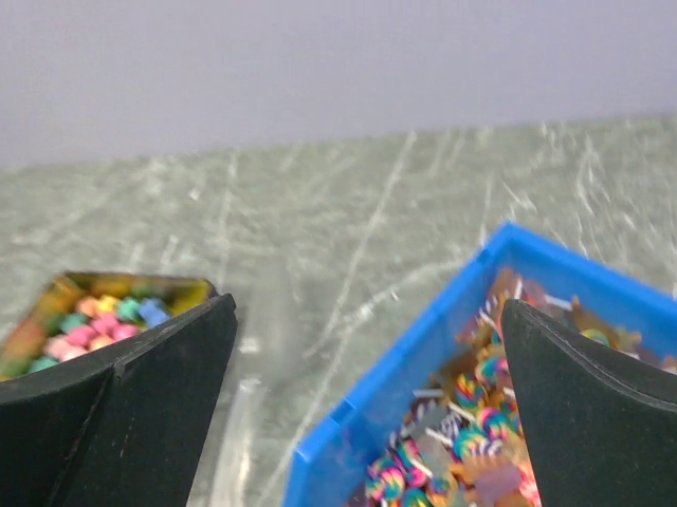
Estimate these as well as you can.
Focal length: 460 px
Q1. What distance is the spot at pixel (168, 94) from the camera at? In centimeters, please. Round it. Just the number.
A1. 60

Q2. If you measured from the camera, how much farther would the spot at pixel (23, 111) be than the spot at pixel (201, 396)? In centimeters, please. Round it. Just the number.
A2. 52

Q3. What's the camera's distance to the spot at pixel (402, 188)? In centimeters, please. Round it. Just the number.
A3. 52

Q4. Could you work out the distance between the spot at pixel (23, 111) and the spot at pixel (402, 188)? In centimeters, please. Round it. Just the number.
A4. 52

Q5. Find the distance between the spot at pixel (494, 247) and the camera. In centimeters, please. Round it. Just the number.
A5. 30

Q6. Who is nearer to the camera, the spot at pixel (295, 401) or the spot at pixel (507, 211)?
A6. spot at pixel (295, 401)

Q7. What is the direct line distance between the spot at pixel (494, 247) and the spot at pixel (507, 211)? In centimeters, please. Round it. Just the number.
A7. 19

